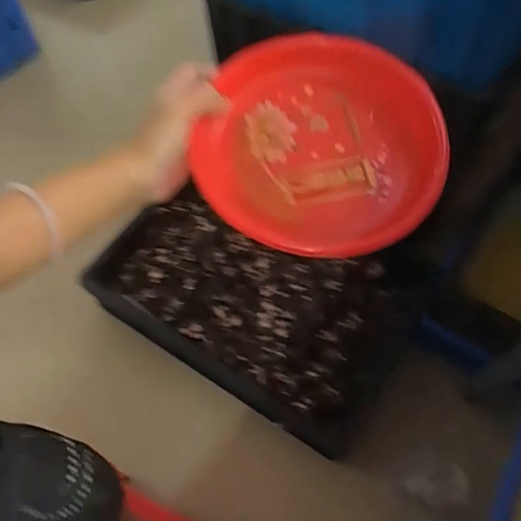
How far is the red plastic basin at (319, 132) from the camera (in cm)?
38.4
